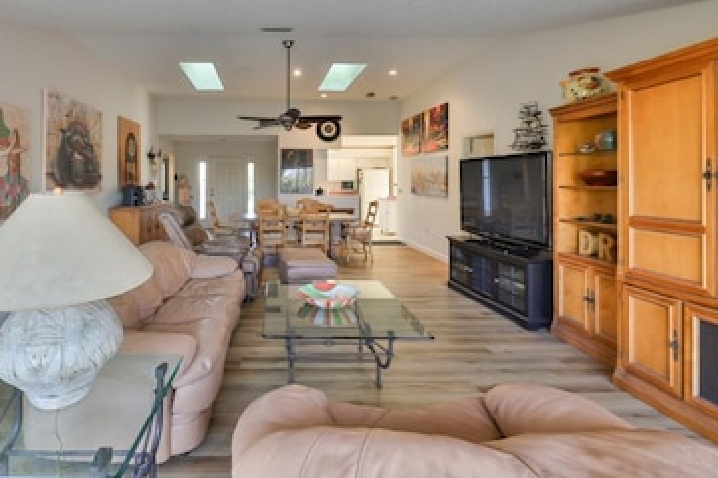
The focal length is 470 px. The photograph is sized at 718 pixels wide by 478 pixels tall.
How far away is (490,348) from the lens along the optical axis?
4.02 meters

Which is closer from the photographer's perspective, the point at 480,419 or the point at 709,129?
the point at 480,419

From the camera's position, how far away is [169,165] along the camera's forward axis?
372 inches

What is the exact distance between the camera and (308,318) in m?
3.15

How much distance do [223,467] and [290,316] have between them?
109cm

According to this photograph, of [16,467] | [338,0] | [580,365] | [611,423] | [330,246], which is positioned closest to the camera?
[16,467]

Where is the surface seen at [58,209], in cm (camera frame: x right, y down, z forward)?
(-93, -9, 129)

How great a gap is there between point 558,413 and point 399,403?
151 centimetres

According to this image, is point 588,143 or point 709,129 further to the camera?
point 588,143

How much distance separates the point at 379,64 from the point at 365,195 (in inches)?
223

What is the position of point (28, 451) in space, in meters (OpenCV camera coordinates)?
(-0.95, 0.60, 1.27)

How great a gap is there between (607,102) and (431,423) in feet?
9.30

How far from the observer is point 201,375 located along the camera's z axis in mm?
2237

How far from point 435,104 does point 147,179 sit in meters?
5.08

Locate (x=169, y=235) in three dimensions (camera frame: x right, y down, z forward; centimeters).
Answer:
(-199, -5, 459)

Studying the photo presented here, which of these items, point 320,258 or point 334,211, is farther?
point 334,211

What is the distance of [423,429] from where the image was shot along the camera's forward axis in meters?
1.73

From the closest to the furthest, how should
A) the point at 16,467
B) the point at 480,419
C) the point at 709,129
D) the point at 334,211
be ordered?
the point at 16,467, the point at 480,419, the point at 709,129, the point at 334,211

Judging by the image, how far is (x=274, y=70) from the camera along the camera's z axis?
6.06 meters

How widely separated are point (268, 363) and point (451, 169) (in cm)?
458

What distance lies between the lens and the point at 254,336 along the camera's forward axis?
393 cm

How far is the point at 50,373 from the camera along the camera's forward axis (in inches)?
51.6

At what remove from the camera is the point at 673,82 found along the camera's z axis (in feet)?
9.21
